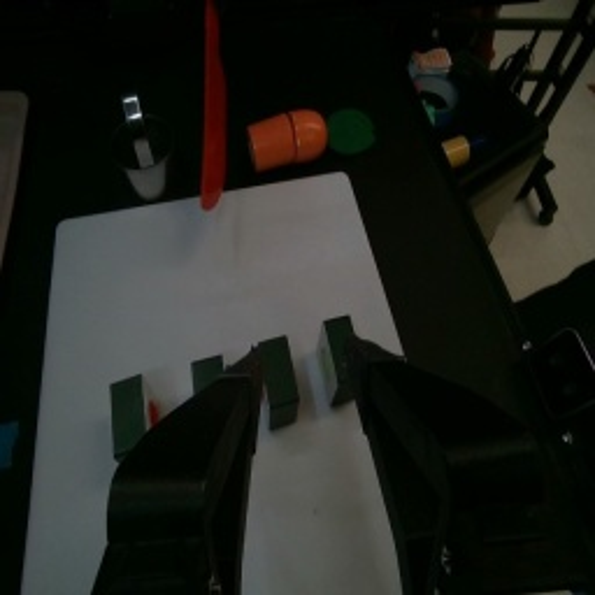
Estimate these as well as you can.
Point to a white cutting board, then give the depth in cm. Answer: (163,280), 29.8 cm
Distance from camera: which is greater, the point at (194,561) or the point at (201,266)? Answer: The point at (201,266).
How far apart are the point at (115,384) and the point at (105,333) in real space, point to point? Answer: Approx. 6.9 cm.
